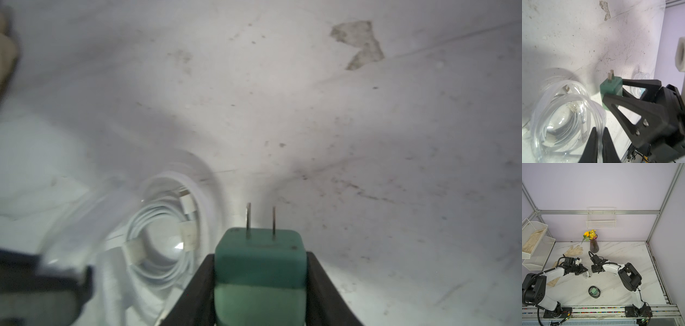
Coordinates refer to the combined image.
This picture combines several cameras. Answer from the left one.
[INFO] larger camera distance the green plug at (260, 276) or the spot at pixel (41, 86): The spot at pixel (41, 86)
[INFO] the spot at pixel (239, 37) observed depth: 13 centimeters
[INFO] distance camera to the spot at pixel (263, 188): 13 centimeters
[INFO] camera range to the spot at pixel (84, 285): 8 centimeters
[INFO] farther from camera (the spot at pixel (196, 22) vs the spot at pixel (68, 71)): The spot at pixel (68, 71)
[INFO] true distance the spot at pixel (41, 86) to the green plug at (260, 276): 26 centimeters
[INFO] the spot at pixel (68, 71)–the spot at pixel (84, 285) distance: 19 centimeters
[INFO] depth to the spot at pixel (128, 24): 15 centimeters
